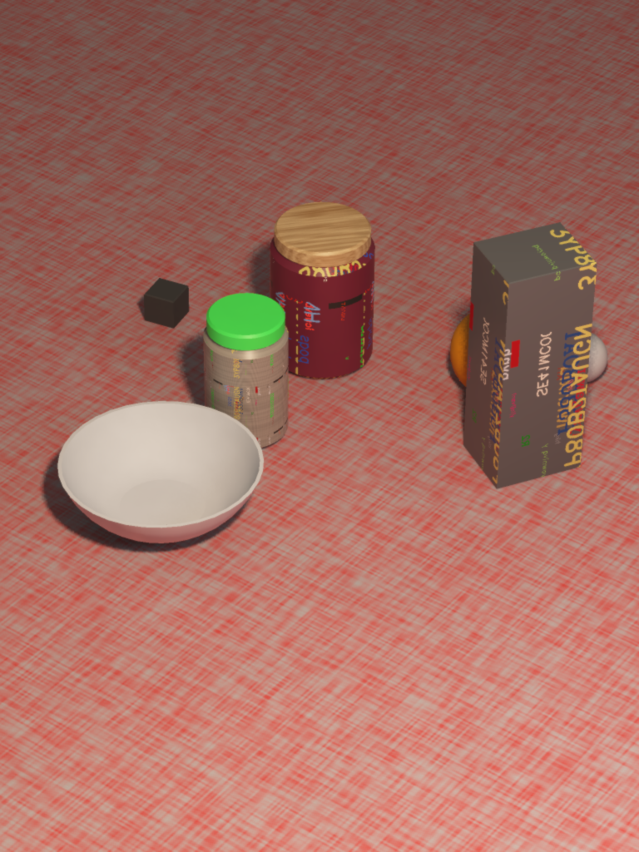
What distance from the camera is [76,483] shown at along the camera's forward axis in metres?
2.159

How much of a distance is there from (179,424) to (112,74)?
617 mm

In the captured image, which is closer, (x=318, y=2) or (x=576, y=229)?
(x=576, y=229)

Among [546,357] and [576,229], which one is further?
[576,229]

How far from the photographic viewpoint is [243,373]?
2186 millimetres

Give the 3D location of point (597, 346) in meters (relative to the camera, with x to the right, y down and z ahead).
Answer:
(0.230, -0.066, 2.293)

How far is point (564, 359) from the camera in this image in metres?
2.150

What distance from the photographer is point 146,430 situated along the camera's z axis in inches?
87.11

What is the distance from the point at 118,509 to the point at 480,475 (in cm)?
29.1

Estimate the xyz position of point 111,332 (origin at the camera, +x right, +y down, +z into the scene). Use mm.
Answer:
(-178, -80, 2369)

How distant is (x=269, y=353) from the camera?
2182 mm

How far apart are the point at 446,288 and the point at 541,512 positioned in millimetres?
318

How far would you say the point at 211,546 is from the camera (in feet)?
7.030

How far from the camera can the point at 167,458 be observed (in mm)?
2212

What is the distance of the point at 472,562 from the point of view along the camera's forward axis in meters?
2.129

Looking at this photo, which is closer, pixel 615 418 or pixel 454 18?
pixel 615 418

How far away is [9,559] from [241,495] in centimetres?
18.6
